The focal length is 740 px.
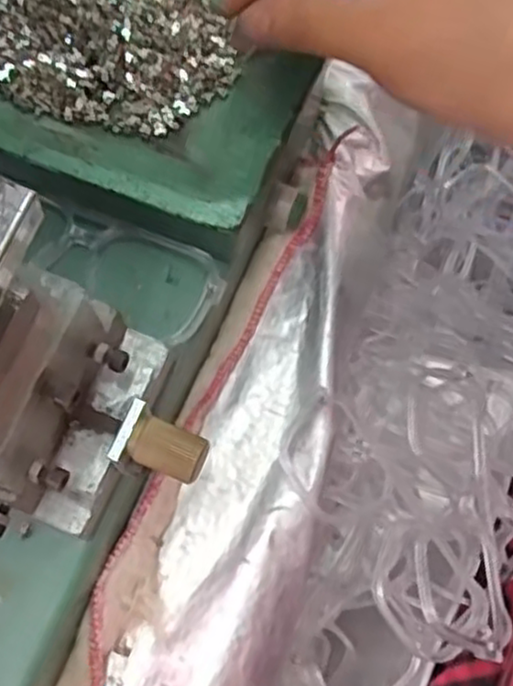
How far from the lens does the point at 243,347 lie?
376 millimetres

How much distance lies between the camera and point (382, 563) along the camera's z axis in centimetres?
36.0

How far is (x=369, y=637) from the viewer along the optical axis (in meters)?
0.415

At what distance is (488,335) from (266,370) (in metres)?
0.302

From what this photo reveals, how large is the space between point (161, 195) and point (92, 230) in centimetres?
5.0

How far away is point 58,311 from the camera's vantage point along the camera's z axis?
0.246m

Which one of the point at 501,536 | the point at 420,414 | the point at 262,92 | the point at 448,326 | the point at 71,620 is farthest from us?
the point at 448,326

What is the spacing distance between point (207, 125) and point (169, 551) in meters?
0.204

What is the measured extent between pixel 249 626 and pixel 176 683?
0.040m

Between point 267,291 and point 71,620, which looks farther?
point 267,291

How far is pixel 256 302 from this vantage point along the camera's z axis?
0.385m

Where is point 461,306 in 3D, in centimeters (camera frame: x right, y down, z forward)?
(16.7, -3.0, 61.6)

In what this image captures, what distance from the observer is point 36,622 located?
29.2cm

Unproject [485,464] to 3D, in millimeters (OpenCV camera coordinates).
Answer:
(123, 65, 404)

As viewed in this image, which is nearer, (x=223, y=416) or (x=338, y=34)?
(x=338, y=34)

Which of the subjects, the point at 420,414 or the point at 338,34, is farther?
the point at 420,414

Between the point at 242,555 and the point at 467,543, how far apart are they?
129 mm

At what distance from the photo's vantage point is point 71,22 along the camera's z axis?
37.1 centimetres

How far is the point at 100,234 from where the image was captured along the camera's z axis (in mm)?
348

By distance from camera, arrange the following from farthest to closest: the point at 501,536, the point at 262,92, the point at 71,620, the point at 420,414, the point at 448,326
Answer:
1. the point at 448,326
2. the point at 420,414
3. the point at 501,536
4. the point at 262,92
5. the point at 71,620

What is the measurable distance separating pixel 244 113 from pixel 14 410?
0.190m

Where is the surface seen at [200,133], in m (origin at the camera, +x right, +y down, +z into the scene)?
(-0.027, -0.100, 0.351)

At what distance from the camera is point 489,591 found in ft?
1.201
